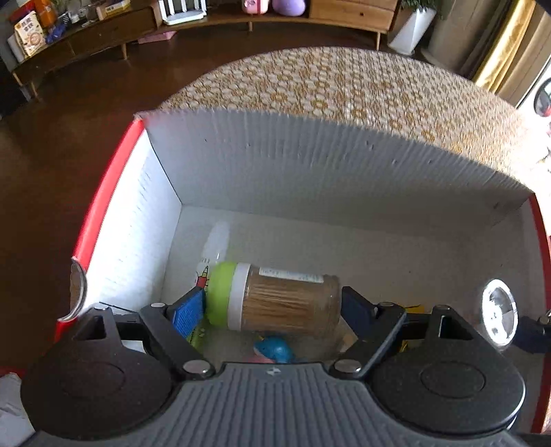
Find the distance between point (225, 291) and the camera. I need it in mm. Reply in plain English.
Point (225, 291) sits about 125 mm away.
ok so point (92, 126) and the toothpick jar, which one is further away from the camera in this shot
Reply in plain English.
Point (92, 126).
